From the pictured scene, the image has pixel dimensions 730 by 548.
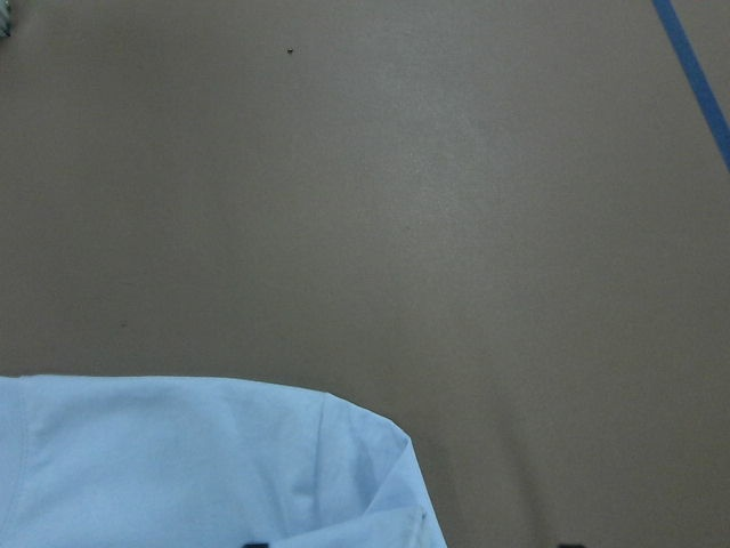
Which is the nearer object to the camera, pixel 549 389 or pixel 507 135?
pixel 549 389

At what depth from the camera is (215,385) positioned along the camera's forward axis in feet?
0.835

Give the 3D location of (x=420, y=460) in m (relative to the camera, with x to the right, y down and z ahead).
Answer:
(0.025, 0.087, 0.243)

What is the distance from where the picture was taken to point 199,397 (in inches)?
9.97

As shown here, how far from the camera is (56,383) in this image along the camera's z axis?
25.8cm

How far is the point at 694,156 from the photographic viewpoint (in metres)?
0.278

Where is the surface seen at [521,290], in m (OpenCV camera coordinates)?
(0.077, 0.009, 0.262)

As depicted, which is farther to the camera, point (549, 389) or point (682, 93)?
point (682, 93)

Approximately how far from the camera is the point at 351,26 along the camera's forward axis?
0.308 m

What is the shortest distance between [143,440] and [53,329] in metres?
0.075

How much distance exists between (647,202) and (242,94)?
8.91 inches

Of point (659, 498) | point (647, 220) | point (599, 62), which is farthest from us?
point (599, 62)

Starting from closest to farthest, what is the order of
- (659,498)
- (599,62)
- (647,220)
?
(659,498)
(647,220)
(599,62)

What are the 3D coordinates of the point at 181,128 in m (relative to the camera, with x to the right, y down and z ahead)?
(-0.103, -0.080, 0.294)

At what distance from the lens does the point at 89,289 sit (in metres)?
0.271

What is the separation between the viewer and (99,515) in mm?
240

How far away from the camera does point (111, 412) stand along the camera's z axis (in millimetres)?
253

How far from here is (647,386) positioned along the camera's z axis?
0.248m

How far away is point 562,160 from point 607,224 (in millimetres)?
41

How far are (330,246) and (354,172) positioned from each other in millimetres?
43

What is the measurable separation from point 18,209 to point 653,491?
34.6cm

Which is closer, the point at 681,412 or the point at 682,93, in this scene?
the point at 681,412

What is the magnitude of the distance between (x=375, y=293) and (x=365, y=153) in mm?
78
